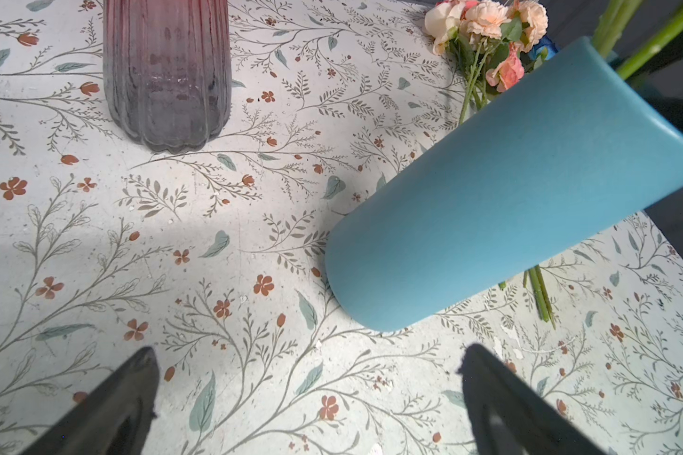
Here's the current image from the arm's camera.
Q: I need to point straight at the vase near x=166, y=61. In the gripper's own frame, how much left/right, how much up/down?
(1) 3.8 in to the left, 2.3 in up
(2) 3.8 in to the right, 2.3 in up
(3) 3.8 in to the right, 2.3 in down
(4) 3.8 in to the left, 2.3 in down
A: (1)
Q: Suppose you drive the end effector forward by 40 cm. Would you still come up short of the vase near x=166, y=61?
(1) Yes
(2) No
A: (2)
